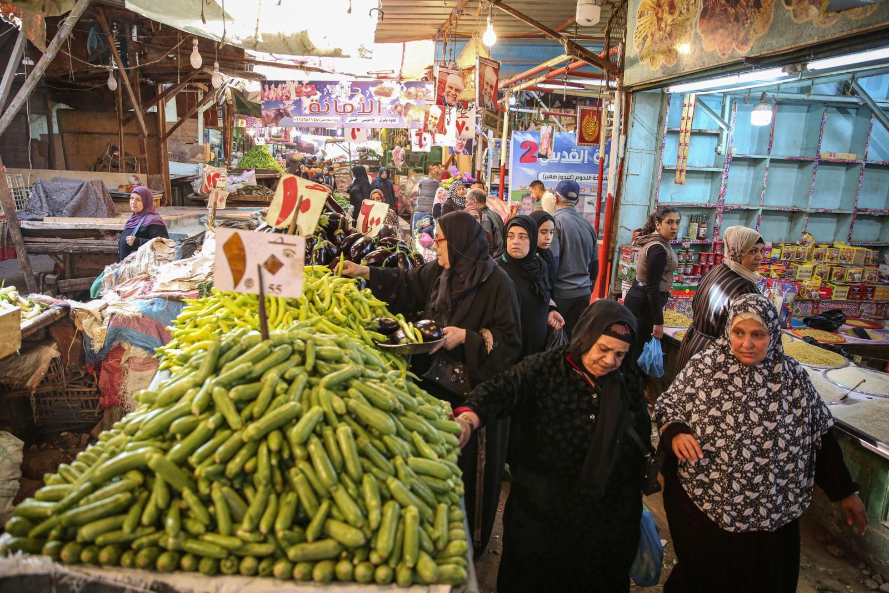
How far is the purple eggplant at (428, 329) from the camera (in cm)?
290.4
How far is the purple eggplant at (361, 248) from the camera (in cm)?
407.4
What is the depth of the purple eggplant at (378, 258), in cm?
399.8
